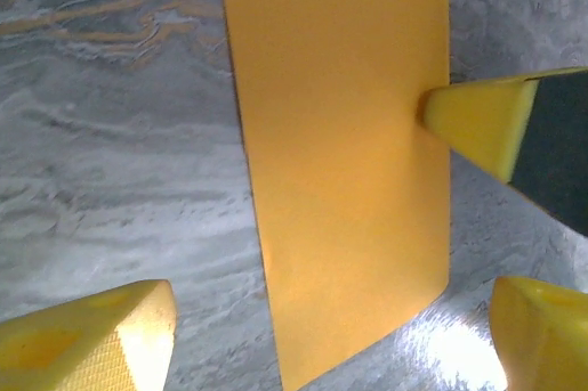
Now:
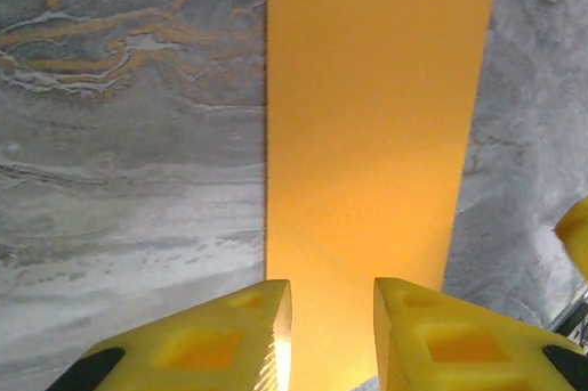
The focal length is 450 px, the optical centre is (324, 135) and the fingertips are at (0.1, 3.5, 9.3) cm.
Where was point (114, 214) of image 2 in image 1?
[154, 168]
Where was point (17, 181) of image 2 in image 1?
[75, 136]
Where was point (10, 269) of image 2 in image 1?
[72, 213]
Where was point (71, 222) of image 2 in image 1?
[118, 173]
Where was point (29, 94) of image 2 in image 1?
[80, 61]
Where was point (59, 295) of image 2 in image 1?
[113, 239]
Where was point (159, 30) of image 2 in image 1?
[181, 6]
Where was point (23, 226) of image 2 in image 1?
[80, 175]
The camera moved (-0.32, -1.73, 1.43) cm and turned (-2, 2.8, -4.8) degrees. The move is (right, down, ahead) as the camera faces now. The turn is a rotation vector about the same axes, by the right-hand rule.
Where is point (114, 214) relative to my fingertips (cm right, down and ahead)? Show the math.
In image 1: (154, 168)
Lens distortion: small
With the camera's turn undone = (154, 168) rotated by (2, -2.8, 4.8) degrees = (127, 137)
Shift in y = 137 - 214 = -77 px
Pixels from centre = 137 - 135 = 2 px
Depth = (focal length * move down - pixels from centre * move ahead) / shift = (450 * (-1.73) - 2 * 1.43) / (-77) = (-778.5 - 2.86) / (-77) = -781.36 / (-77) = 10.1 cm
Right of the camera = (x - centre x) * depth / focal length = (114 - 324) * 10.1 / 450 = -4.7 cm
Down from the camera = (y - centre y) * depth / focal length = (214 - 135) * 10.1 / 450 = 1.8 cm
From the fingertips = (right, down, depth) - fingertips = (-4.7, 1.8, 10.1) - (0.1, 3.5, 9.3) = (-4.8, -1.7, 0.8) cm
If I closed now, would that point be between the fingertips? maybe
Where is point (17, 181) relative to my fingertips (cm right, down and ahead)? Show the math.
In image 1: (75, 136)
Lens distortion: small
With the camera's turn undone = (75, 136) rotated by (2, -2.8, 4.8) degrees = (47, 98)
Shift in y = 98 - 181 = -83 px
Pixels from centre = 98 - 135 = -37 px
Depth = (focal length * move down - pixels from centre * move ahead) / shift = (450 * (-1.73) - (-37) * 1.43) / (-83) = (-778.5 - (-52.91)) / (-83) = -725.59 / (-83) = 8.7 cm
Right of the camera = (x - centre x) * depth / focal length = (17 - 324) * 8.7 / 450 = -5.9 cm
Down from the camera = (y - centre y) * depth / focal length = (181 - 135) * 8.7 / 450 = 0.9 cm
From the fingertips = (right, down, depth) - fingertips = (-5.9, 0.9, 8.7) - (0.1, 3.5, 9.3) = (-6.0, -2.6, -0.6) cm
If I closed now, would that point be between the fingertips? no
